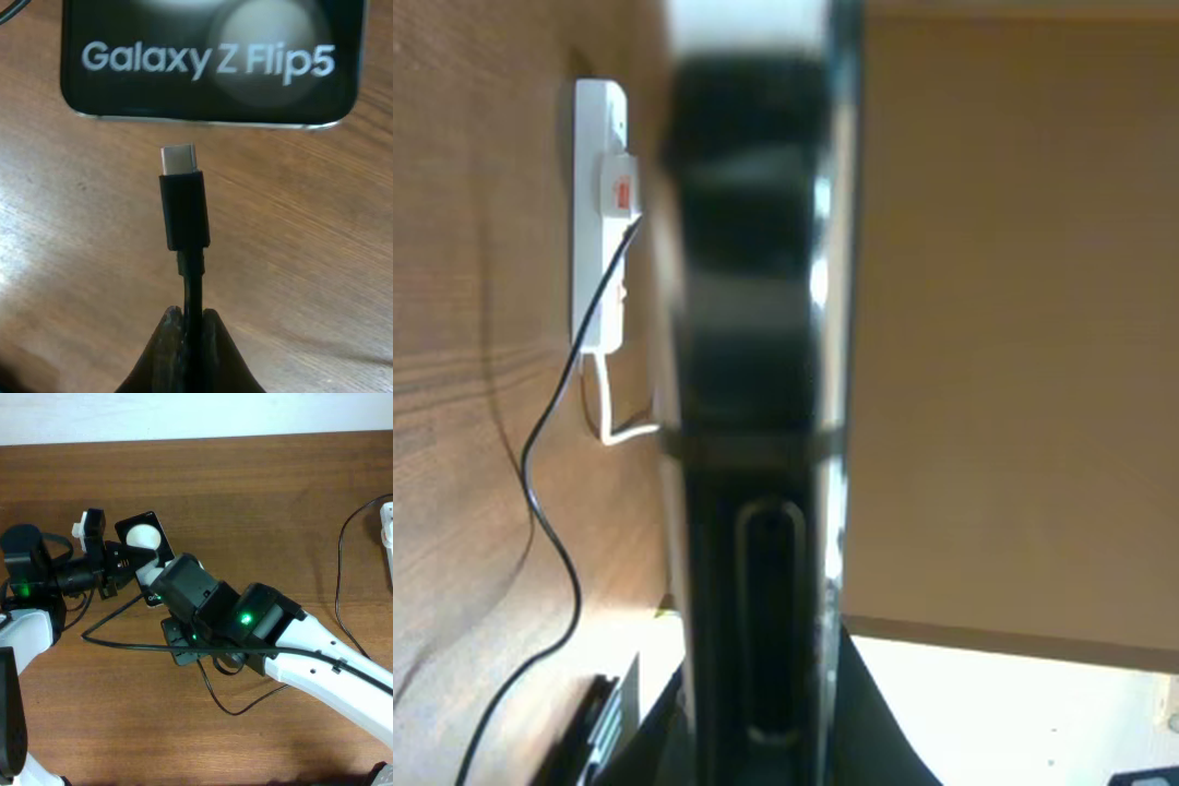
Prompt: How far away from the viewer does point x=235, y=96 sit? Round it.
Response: Depth: 0.07 meters.

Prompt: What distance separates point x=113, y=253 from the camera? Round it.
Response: About 0.30 meters from the camera.

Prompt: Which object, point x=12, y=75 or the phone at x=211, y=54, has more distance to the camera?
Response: Point x=12, y=75, by depth.

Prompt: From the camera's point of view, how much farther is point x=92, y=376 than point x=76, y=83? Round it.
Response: 0.23 meters farther.

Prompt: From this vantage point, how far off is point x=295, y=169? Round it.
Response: Close to 0.27 meters.

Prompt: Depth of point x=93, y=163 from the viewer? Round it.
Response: I'd estimate 0.30 meters.

